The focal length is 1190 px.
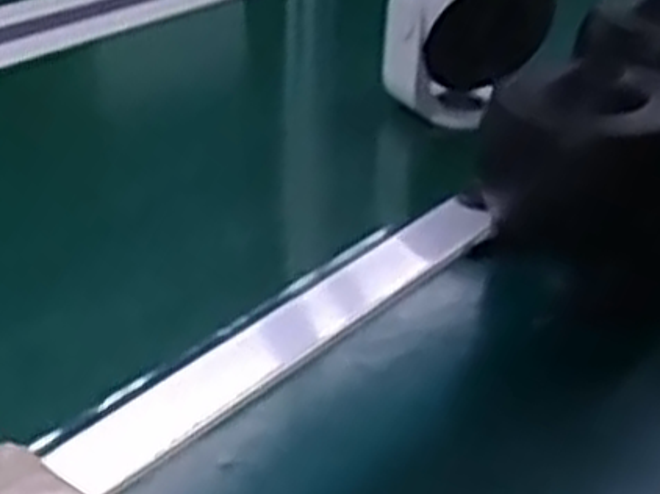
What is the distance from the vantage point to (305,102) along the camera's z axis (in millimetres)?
1420

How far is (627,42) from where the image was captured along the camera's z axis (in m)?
0.75

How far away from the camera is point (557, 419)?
1.903 feet

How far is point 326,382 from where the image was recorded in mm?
562

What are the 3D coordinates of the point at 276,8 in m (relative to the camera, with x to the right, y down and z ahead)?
(-0.066, -0.284, 1.466)

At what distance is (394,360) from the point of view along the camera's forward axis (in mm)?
587

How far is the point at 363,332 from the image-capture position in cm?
60.4

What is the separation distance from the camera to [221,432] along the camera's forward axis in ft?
1.71

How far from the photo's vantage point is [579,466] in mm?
564

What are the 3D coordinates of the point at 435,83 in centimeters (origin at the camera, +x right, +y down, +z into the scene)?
(7.6, -11.7, 88.3)

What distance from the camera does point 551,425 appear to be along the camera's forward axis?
0.58 m
